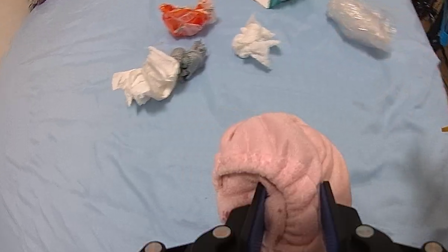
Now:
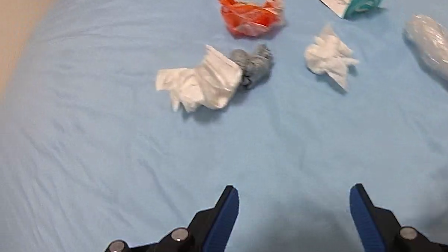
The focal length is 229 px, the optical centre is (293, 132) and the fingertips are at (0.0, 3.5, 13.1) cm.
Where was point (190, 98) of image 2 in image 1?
[139, 92]
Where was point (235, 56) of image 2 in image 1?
[174, 53]
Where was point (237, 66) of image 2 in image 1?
[175, 60]
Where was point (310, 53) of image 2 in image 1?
[236, 42]
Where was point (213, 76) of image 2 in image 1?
[156, 71]
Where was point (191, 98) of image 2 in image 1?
[140, 92]
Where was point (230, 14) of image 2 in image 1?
[170, 19]
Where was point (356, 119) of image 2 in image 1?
[281, 91]
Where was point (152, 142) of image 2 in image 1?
[114, 137]
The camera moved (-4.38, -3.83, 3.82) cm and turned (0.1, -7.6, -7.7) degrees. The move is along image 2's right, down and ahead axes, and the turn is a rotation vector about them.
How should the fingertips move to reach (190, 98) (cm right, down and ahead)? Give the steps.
In image 1: (139, 92)
Lens distortion: too large to triangulate
Estimated depth ≈ 23.3 cm
Right of the camera ≈ -11.4 cm
Down from the camera ≈ -3.7 cm
From the fingertips = (right, down, depth) - fingertips = (-11.4, -3.7, 23.3) - (0.0, 3.5, 13.1) = (-11.4, -7.2, 10.2) cm
Between the fingers? no
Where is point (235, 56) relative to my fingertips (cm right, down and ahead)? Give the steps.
In image 1: (174, 53)
Lens distortion: too large to triangulate
Estimated depth ≈ 26.6 cm
Right of the camera ≈ -7.2 cm
Down from the camera ≈ -9.4 cm
From the fingertips = (right, down, depth) - fingertips = (-7.2, -9.4, 26.6) - (0.0, 3.5, 13.1) = (-7.2, -12.9, 13.5) cm
Between the fingers? no
